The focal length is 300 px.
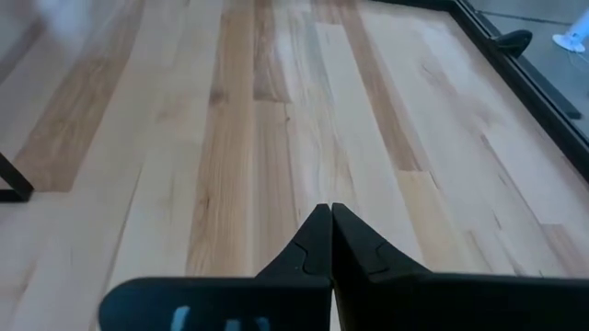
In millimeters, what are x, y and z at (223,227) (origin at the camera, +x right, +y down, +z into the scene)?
(-54, 43, 220)

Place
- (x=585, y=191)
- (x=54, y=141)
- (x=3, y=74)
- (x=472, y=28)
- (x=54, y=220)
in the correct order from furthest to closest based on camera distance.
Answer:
(x=472, y=28)
(x=585, y=191)
(x=3, y=74)
(x=54, y=141)
(x=54, y=220)

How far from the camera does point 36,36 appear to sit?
1.040 feet

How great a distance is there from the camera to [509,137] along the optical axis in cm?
35.0

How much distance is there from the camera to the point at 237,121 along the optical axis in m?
0.289

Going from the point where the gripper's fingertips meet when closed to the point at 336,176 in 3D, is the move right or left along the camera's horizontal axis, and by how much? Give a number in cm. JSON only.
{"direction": "right", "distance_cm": 2.6}

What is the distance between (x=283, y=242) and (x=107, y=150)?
0.164 metres

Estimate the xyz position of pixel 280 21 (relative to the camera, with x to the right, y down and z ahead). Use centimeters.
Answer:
(-2.2, -21.3, 42.7)

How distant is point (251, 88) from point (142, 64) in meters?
0.120

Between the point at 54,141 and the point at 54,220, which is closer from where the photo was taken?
the point at 54,220

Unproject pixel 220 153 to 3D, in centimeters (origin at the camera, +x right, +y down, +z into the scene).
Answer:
(-6.6, -1.4, 26.2)

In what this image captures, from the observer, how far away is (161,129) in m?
0.267

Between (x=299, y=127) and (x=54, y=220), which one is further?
(x=299, y=127)

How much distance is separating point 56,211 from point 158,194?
2.63 inches

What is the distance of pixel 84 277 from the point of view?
184 mm

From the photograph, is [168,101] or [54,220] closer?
[54,220]

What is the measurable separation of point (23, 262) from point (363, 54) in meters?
0.407

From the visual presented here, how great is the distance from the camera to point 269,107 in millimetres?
310

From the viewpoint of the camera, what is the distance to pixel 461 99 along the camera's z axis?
1.253 ft

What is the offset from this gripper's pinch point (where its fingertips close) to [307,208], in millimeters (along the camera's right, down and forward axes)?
(0, 13, 133)

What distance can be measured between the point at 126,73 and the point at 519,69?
0.513 metres

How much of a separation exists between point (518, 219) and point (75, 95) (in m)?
0.430

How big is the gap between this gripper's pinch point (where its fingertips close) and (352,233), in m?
0.031

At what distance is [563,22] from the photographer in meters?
3.370

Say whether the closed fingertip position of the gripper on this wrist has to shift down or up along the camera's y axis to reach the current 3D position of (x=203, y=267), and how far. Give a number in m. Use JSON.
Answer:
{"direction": "down", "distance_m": 0.048}

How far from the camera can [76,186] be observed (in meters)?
0.220

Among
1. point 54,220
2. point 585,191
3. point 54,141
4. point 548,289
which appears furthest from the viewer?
point 585,191
